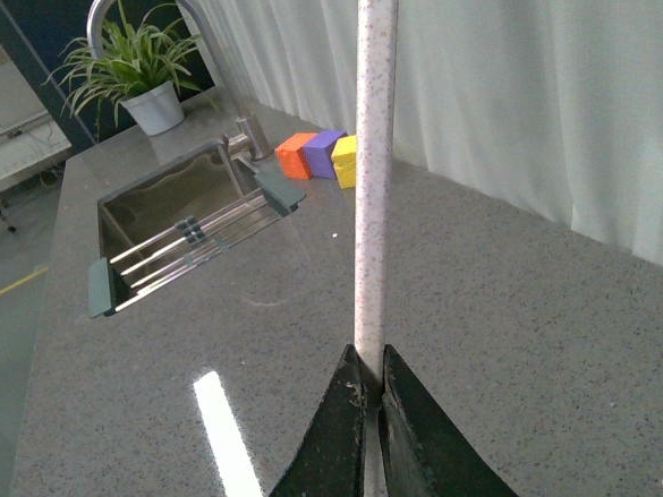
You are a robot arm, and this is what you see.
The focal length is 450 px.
**Camera-to-spot at (x=86, y=200) range?
[A] 134.4 in
[B] 45.5 in
[C] 78.2 in**
[B] 45.5 in

**What's the camera depth reading for the spot at (x=507, y=474)?
[A] 22.4 in
[B] 12.2 in**
[B] 12.2 in

**is the spot at (x=611, y=473) closer than 8 in to the camera
[A] No
[B] Yes**
[A] No

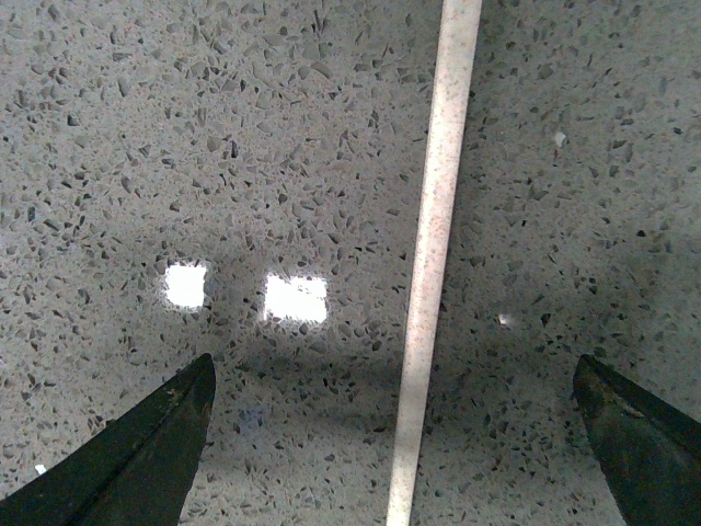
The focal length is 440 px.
**Camera-to-spot at (x=245, y=22) range?
[A] 3.6 in
[B] 1.9 in
[C] 6.8 in
[D] 13.0 in**
[A] 3.6 in

**What's the camera depth reading for the spot at (x=38, y=432)?
[A] 4.4 in
[B] 2.1 in
[C] 0.5 in
[D] 1.0 in**
[A] 4.4 in

**is the spot at (x=36, y=449) closer than 2 in to the camera
[A] Yes
[B] No**
[B] No

